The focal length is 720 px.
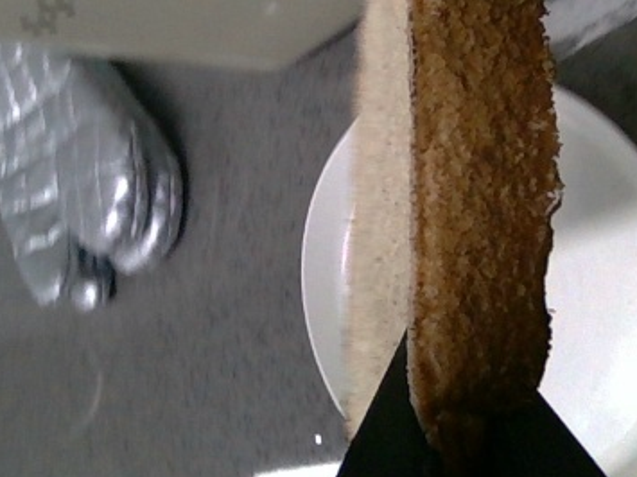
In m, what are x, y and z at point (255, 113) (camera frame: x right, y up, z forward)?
(-0.034, 0.069, 0.393)

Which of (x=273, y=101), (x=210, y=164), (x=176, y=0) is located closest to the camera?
(x=176, y=0)

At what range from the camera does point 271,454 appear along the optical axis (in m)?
0.412

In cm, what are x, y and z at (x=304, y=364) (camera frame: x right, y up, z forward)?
(-0.7, -6.6, 38.6)

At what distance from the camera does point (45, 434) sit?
608 millimetres

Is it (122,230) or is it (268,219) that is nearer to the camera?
(268,219)

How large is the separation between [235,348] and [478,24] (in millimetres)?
367

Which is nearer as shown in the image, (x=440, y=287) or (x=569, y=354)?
(x=440, y=287)

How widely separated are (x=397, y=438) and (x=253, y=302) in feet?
1.108

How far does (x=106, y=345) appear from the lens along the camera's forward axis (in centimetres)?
52.6

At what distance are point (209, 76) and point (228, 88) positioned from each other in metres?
0.020

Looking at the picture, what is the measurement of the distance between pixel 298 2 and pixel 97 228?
22.0 centimetres

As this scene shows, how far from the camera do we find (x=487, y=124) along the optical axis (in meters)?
0.073

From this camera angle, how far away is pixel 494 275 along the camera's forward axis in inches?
2.91

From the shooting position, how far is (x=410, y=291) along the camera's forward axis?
75 millimetres

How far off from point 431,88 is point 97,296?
0.471m

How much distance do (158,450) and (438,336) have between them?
1.482ft

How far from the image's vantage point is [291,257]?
1.261ft

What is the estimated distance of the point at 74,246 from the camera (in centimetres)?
49.8

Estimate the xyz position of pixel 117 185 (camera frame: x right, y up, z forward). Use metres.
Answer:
(-0.117, 0.032, 0.425)

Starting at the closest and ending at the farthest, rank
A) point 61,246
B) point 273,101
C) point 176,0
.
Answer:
point 176,0, point 273,101, point 61,246

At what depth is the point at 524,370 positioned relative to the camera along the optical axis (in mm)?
76

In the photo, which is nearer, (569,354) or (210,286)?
(569,354)
